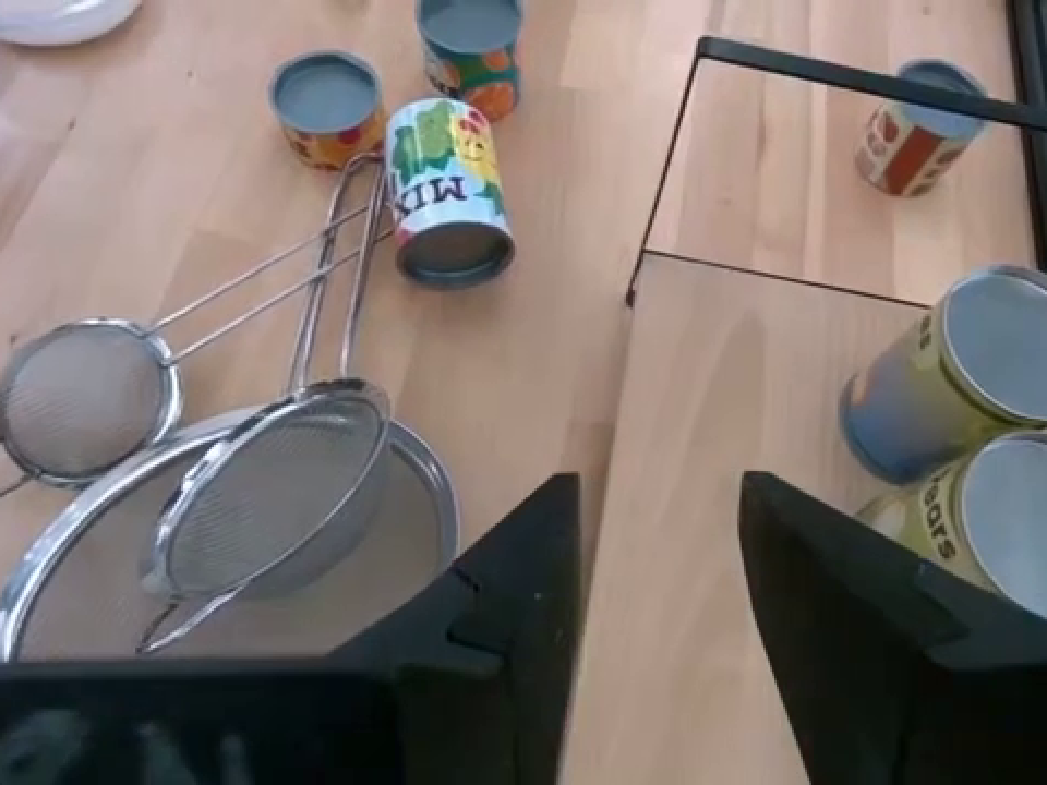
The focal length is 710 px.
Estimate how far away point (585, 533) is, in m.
0.36
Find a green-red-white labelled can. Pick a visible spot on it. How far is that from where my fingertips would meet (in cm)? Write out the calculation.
Where the fingertips would meet: pixel (671, 511), depth ≈ 10.9 cm
Green-red-white labelled can: pixel (441, 155), depth ≈ 37.2 cm
Forward = object depth - fingertip depth = 37.2 - 10.9 = 26.3 cm
Right of the fingertips ≈ -9.6 cm
Down from the fingertips ≈ -14.3 cm
Total distance = sqrt(forward^2 + right^2 + down^2) = sqrt(26.3^2 + (-9.6)^2 + (-14.3)^2) = 31.4 cm
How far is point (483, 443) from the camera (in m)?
0.38
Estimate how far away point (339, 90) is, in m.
0.42
